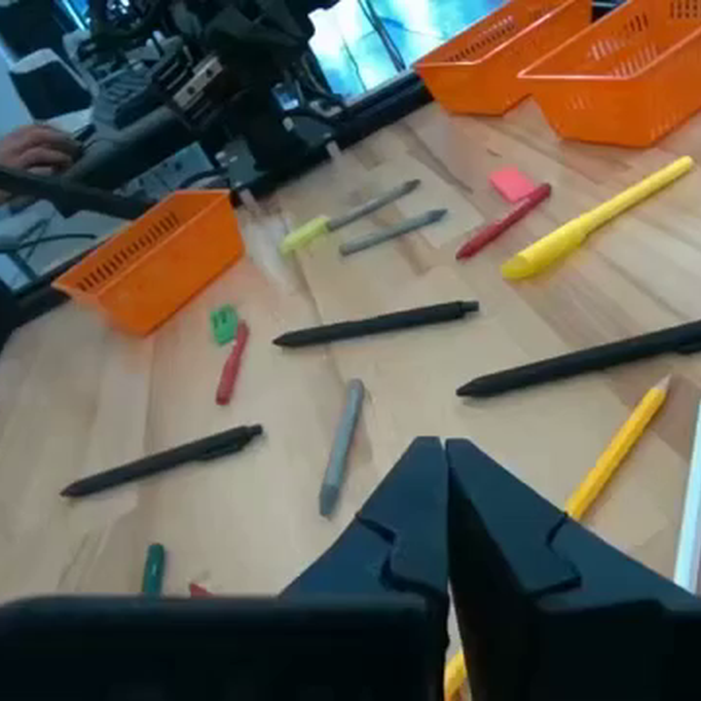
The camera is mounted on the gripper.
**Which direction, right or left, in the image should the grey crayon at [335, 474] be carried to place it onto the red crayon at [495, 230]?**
Right

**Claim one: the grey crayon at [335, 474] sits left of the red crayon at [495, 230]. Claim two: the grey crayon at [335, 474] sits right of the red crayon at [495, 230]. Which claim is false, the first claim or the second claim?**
The second claim

